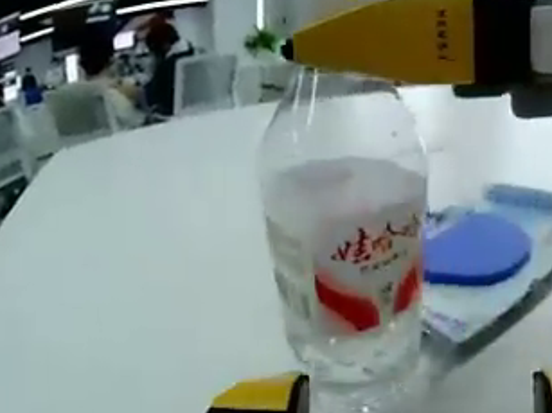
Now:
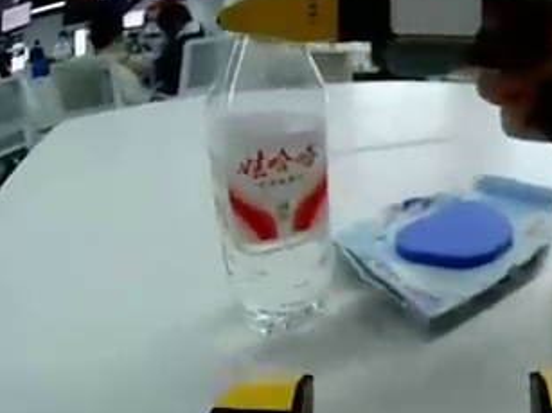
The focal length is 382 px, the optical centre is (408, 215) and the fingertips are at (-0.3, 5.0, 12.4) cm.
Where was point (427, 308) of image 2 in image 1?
[454, 332]
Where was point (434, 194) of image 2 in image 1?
[445, 208]
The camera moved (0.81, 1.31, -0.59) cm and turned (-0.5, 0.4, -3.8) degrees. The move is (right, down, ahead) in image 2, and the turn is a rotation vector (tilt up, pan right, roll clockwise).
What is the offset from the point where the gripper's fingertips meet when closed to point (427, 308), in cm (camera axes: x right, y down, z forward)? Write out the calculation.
Match in image 1: (454, 332)
Lens distortion: too large to triangulate
Estimated depth: about 20.7 cm
Right of the camera = (x - centre x) * depth / focal length = (427 - 408) * 20.7 / 382 = 1.0 cm
Down from the camera = (y - centre y) * depth / focal length = (308 - 215) * 20.7 / 382 = 5.0 cm
From the fingertips = (right, down, depth) - fingertips = (1.0, 5.0, 20.7) - (-0.3, 5.0, 12.4) = (1.3, 0.0, 8.3) cm
Would closing now pinch that exact spot? no
